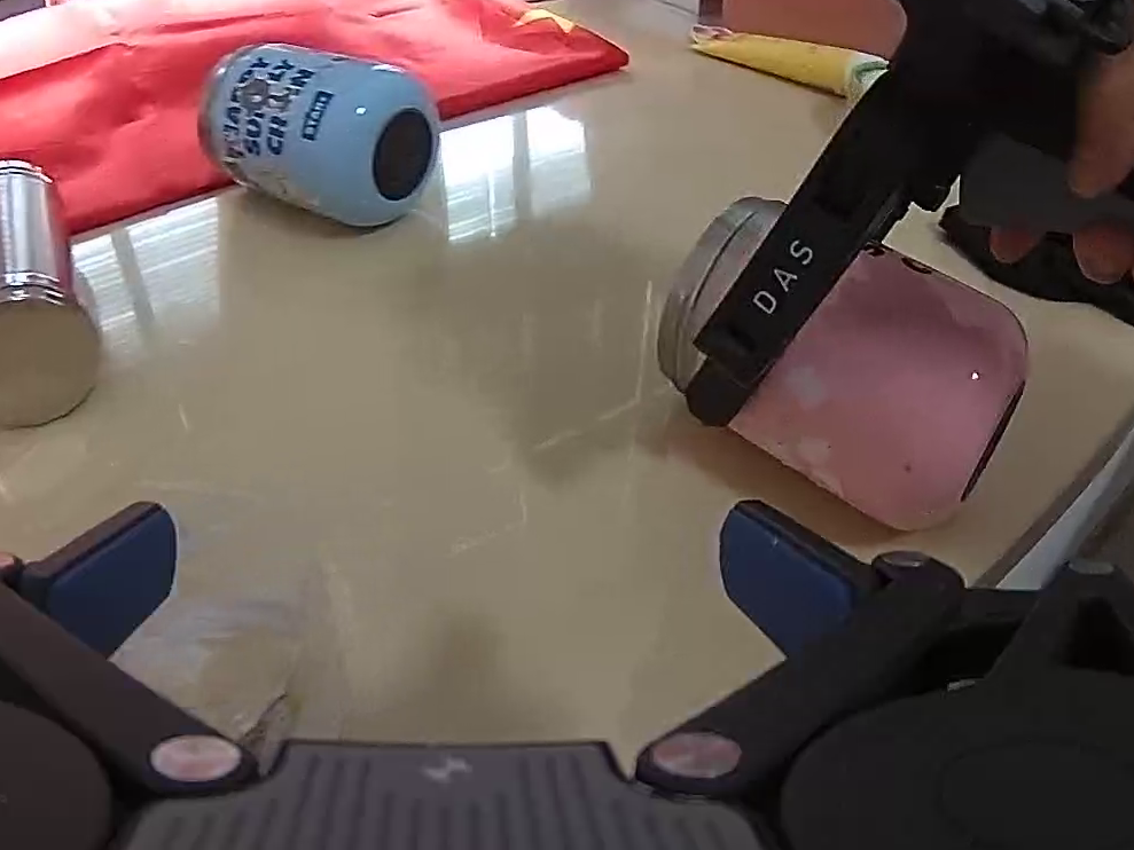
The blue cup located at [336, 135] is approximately seventy-eight millimetres in width.
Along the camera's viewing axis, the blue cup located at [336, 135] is three hundred ninety-six millimetres out.
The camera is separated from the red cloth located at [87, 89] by five hundred sixty-six millimetres.
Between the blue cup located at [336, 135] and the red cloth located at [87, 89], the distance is two hundred seventy-six millimetres.
